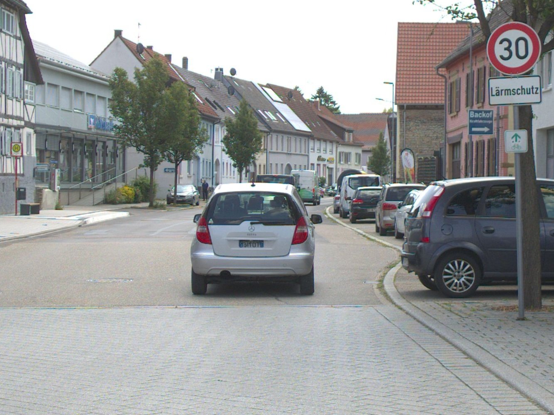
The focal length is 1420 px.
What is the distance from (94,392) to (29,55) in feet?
171

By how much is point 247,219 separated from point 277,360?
22.7 feet

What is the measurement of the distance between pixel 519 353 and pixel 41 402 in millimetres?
4850

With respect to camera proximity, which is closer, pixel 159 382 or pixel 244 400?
pixel 244 400

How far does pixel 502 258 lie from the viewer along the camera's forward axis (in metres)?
19.2

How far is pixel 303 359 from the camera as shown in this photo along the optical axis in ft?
42.0

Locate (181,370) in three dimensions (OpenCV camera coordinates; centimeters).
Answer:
(-81, 137, 1198)

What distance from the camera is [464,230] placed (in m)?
19.2

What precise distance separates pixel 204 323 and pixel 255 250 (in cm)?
315

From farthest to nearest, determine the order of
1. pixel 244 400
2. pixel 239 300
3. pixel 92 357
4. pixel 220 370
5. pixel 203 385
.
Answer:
pixel 239 300 → pixel 92 357 → pixel 220 370 → pixel 203 385 → pixel 244 400

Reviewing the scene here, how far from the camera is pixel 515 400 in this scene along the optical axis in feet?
33.5

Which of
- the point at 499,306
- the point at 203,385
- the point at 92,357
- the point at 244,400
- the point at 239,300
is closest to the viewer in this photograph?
the point at 244,400

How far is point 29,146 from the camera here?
59.2 metres

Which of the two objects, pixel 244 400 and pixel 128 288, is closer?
pixel 244 400

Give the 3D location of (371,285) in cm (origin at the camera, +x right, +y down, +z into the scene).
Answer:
(147, 122, 2229)

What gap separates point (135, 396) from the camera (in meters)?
10.4

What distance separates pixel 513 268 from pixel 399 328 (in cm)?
387

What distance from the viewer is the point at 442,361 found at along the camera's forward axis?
12655 mm

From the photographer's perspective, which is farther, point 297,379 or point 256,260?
point 256,260

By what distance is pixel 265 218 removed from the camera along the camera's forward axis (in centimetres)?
1958

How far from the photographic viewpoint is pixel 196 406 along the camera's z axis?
9946 mm

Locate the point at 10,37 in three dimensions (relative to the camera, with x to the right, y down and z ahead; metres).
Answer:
(-10.84, -6.89, 57.55)

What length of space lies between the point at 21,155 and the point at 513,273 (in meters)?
43.3
